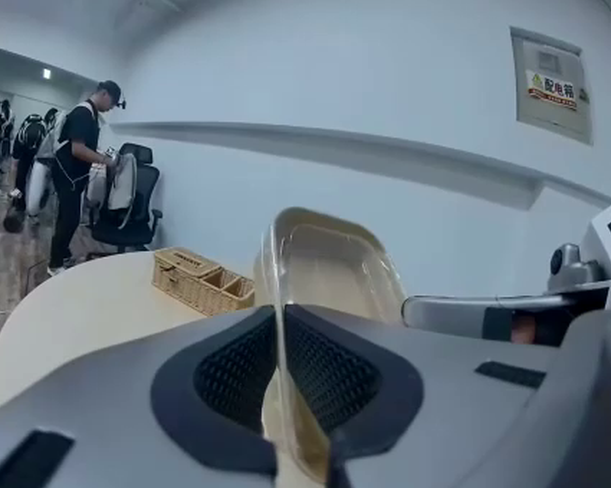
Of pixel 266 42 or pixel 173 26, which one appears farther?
pixel 173 26

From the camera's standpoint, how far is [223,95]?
1.255 meters

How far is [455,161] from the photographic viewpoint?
91.6 cm

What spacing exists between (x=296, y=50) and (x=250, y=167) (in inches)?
32.37

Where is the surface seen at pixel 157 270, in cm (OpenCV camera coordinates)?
(-40.6, 8.8, 52.5)

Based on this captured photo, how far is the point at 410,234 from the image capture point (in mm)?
1043

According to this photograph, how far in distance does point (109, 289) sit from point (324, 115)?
1161mm

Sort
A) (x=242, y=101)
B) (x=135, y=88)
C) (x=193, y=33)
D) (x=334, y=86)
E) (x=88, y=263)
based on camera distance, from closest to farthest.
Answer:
1. (x=88, y=263)
2. (x=334, y=86)
3. (x=242, y=101)
4. (x=193, y=33)
5. (x=135, y=88)

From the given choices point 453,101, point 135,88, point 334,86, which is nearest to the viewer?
point 453,101

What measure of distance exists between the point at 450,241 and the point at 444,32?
1052 mm

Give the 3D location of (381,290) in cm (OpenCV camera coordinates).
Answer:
(6.0, 3.8, 17.2)

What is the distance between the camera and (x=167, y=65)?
1.520 meters

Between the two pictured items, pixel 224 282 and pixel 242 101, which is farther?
pixel 242 101

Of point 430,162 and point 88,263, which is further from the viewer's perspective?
point 430,162

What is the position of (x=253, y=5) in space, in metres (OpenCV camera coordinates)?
(-0.345, -1.889, 1.057)

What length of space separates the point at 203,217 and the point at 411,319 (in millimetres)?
1711

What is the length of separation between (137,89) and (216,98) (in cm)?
176.4

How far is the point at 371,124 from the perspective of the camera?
0.925 meters

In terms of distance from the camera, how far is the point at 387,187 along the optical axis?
3.476 feet

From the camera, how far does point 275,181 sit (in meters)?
1.307

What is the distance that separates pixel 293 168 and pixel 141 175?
4.967 ft

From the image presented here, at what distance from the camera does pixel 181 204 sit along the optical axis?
1.698 m

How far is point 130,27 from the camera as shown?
1.570 meters
